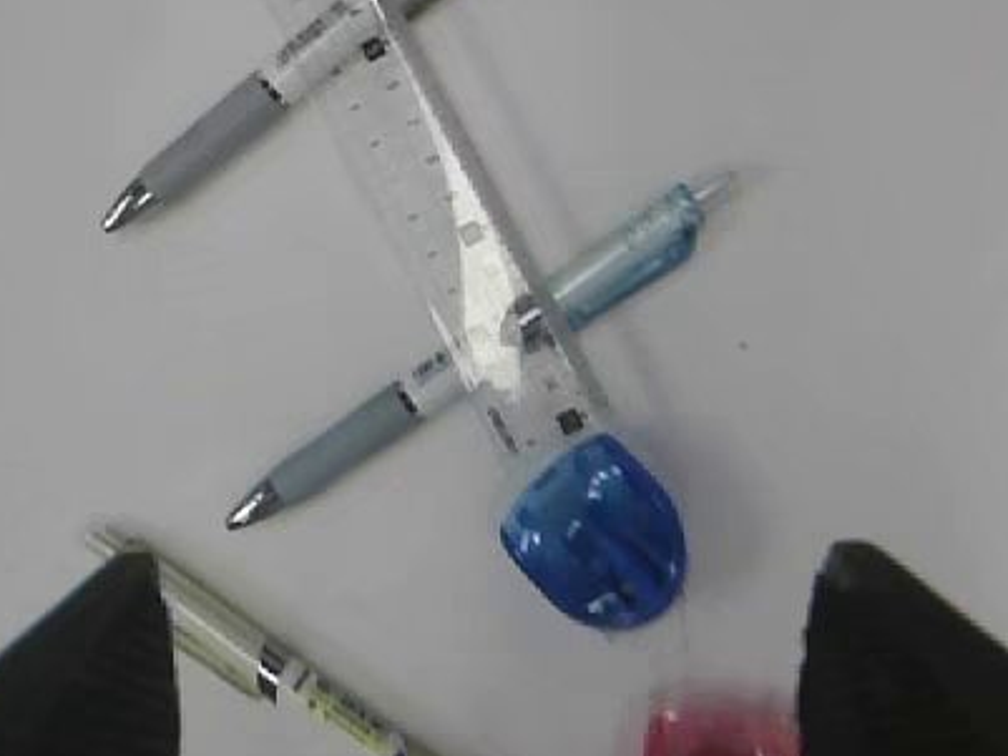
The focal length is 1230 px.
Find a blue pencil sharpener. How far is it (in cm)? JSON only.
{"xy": [597, 528], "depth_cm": 28.5}
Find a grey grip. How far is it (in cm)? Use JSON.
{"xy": [245, 109], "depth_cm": 30.2}
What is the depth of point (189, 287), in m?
0.313
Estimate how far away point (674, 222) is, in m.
0.290
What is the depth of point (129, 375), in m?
0.315
